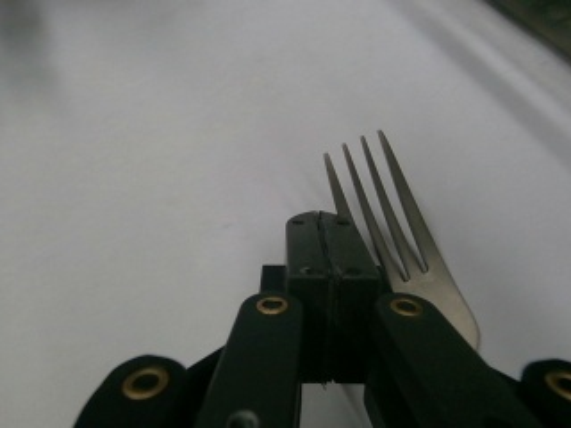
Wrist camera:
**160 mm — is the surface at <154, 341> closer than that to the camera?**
yes

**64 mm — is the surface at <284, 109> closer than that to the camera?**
no

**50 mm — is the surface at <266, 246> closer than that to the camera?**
no

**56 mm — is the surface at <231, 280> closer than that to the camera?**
no

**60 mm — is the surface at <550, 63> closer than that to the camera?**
no

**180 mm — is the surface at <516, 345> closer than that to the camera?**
yes

